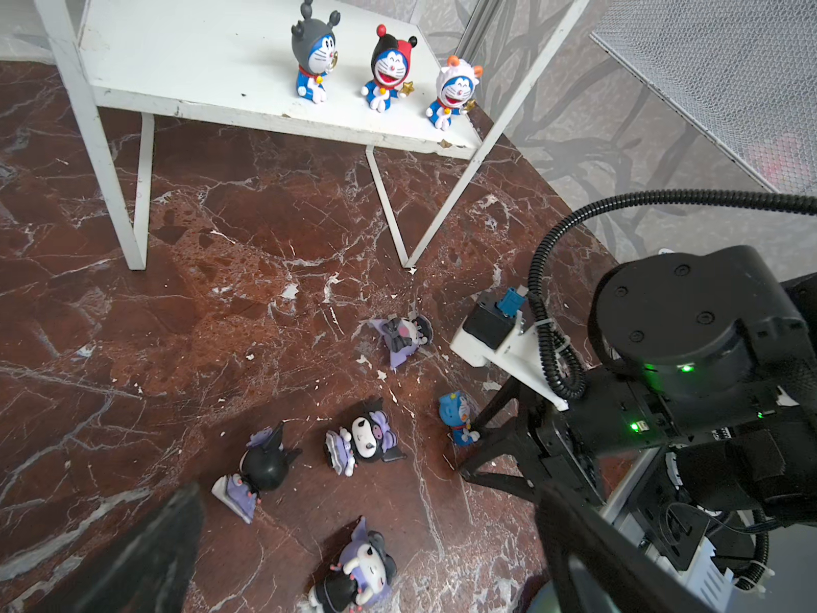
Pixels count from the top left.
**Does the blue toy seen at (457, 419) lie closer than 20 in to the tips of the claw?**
Yep

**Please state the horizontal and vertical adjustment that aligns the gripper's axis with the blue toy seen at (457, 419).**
Right by 3.6 in, down by 6.3 in

